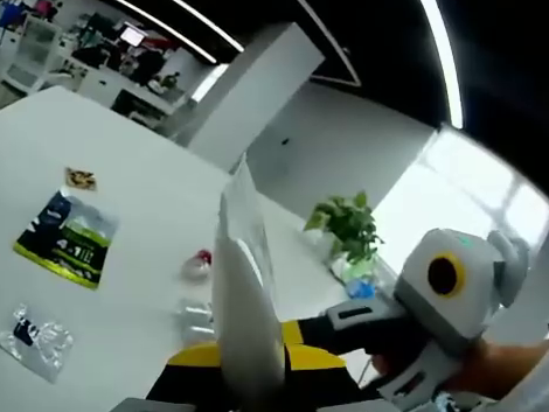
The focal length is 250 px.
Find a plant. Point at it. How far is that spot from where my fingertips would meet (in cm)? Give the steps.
Where the fingertips would meet: pixel (253, 328), depth ≈ 12.4 cm
Plant: pixel (345, 217), depth ≈ 108.3 cm
Forward = object depth − fingertip depth = 108.3 − 12.4 = 95.9 cm
Right of the fingertips ≈ 40.0 cm
Down from the fingertips ≈ -11.8 cm
Total distance = √(forward² + right² + down²) = √(95.9² + 40.0² + (-11.8)²) = 104.6 cm
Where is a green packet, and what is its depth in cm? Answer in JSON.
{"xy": [68, 238], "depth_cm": 24.6}
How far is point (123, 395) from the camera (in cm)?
16.0
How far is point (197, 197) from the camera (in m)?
0.700
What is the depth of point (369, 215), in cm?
112.8
